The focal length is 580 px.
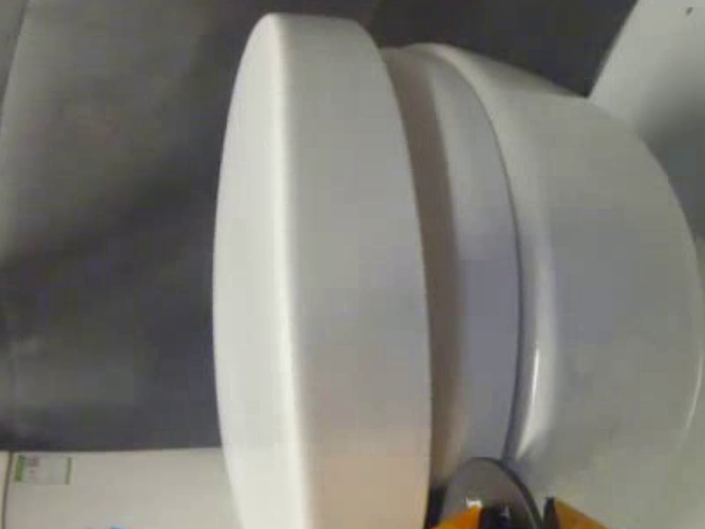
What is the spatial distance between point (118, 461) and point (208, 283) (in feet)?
0.936

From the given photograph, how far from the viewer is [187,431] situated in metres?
0.876

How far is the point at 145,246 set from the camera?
68.1cm

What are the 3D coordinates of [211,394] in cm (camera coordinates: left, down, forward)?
(22.2, 21.8, 84.3)

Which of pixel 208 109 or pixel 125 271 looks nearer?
pixel 208 109

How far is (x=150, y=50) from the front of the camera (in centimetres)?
54.6

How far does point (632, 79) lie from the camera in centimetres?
55.4

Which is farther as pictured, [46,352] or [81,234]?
[46,352]

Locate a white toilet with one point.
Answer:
(500, 292)

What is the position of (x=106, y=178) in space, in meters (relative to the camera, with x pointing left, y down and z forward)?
(0.289, -0.113, 0.619)

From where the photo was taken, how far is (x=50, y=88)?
1.786 ft

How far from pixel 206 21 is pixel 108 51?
0.111 metres

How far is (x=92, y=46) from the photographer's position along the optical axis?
52.9 cm

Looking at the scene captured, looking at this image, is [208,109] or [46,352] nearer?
[208,109]

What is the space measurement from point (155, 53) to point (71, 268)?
1.024 feet

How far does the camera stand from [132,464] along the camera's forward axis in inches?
20.92

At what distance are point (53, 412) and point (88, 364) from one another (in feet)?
0.453

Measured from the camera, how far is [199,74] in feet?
1.885
